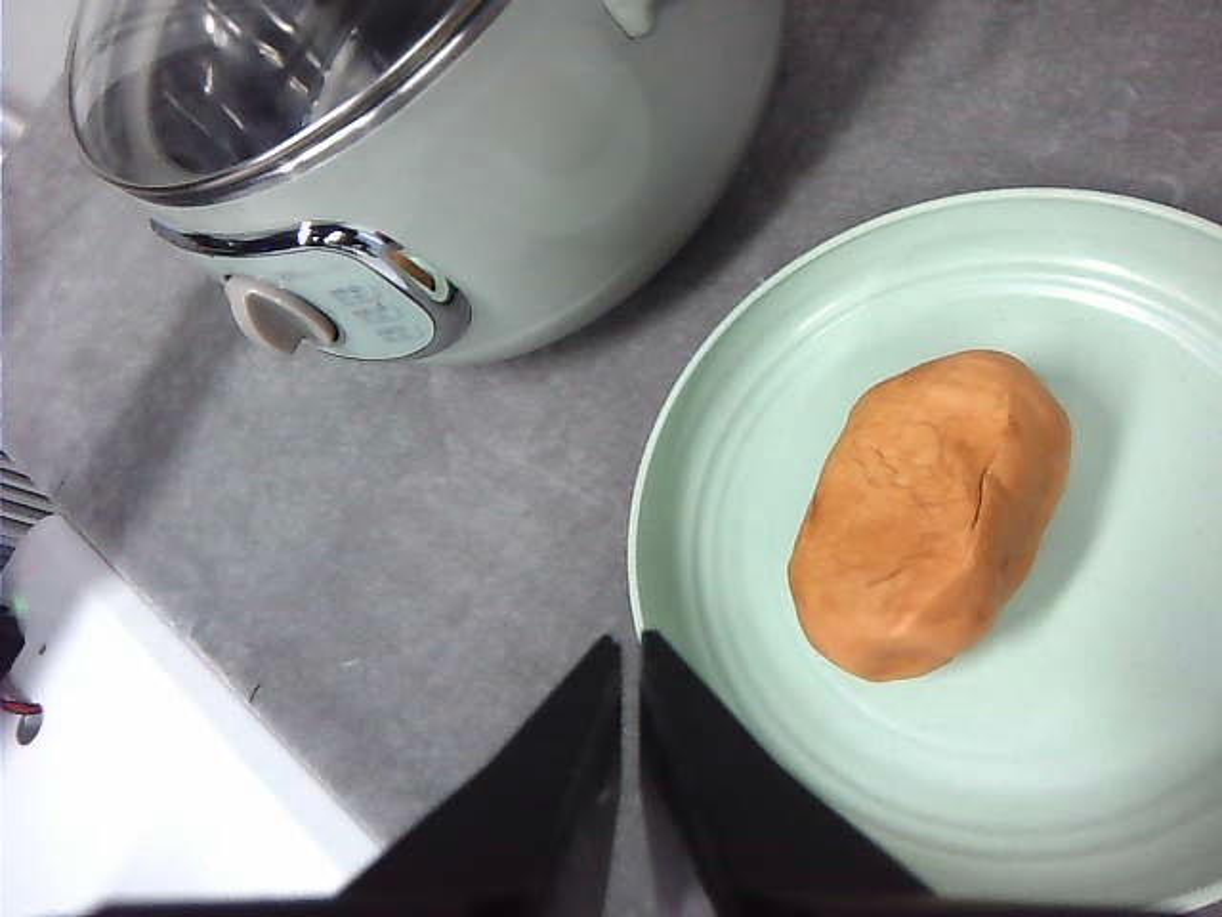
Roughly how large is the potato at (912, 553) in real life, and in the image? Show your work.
True size ≈ 8.8 cm
Edges: (863, 675), (994, 352)
Apparent size = √((994 - 863)² + (675 - 352)²) = 349 px
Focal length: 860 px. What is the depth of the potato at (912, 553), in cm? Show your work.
Distance from the camera = focal length × true size / apparent size = 860 × 8.8 / 349 = 21.7 cm
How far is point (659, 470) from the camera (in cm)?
28.3
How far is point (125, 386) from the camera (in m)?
0.491
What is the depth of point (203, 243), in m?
0.282
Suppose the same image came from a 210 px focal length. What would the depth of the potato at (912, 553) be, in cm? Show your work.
Distance from the camera = focal length × true size / apparent size = 210 × 8.8 / 349 = 5.3 cm
